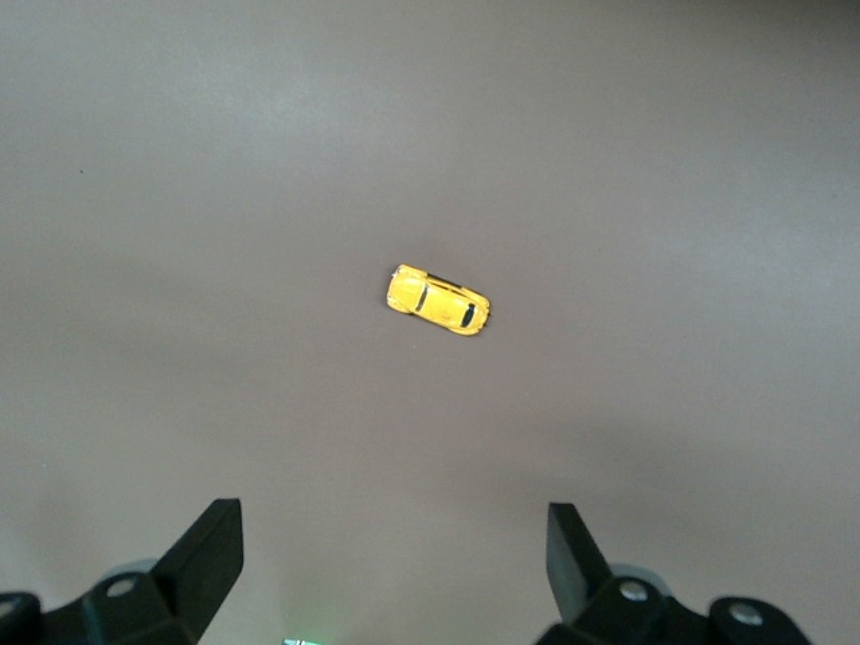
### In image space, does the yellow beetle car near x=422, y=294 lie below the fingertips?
No

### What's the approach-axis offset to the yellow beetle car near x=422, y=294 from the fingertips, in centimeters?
Approximately 37.6 cm

